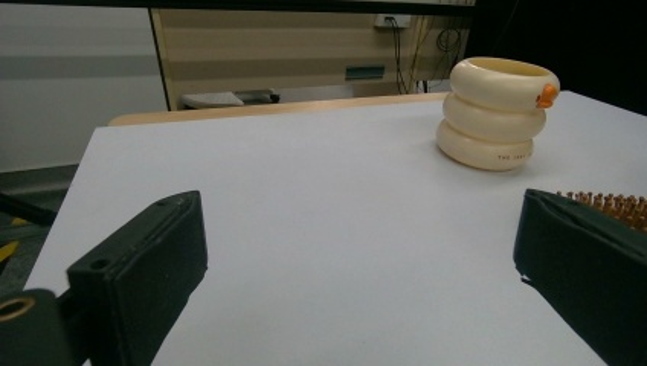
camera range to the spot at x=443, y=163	36.1 centimetres
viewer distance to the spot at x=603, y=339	6.7 centimetres
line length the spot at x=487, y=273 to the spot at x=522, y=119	17.0 centimetres
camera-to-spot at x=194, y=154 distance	34.3 centimetres
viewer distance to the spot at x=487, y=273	22.8 centimetres
